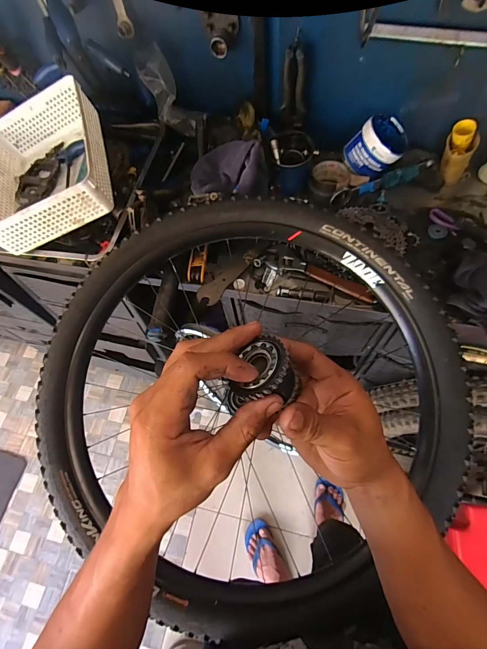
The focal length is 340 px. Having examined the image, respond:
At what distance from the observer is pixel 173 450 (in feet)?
0.713

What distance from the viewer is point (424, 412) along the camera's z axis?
57.1 cm

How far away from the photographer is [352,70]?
2.172ft

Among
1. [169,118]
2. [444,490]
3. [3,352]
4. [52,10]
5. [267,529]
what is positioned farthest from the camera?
[3,352]

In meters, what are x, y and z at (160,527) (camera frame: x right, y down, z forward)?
(-0.058, 0.143, 0.243)

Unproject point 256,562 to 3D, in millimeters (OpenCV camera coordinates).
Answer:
(44, 808, 1169)

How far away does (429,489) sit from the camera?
0.541 m

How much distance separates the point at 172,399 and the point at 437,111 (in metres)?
0.820

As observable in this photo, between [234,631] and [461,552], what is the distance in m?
0.640

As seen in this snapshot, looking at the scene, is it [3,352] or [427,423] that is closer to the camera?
[427,423]

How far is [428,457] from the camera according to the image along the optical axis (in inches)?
21.77

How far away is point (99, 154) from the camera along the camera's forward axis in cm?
66.7

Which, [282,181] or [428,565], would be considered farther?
[282,181]

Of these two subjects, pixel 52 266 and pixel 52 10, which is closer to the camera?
pixel 52 10

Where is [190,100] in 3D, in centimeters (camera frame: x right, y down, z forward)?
(-11.9, -49.8, 76.8)

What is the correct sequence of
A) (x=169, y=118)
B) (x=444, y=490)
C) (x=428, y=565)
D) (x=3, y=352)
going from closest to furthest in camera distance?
(x=428, y=565), (x=444, y=490), (x=169, y=118), (x=3, y=352)

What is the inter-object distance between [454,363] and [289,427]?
44.2 cm

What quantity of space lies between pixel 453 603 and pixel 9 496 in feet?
5.240

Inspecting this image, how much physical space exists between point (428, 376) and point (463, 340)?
20.4cm

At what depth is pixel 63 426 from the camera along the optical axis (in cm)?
59.9

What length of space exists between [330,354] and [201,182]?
1.645 feet

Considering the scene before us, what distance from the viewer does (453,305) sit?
2.084ft

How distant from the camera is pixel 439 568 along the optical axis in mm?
296
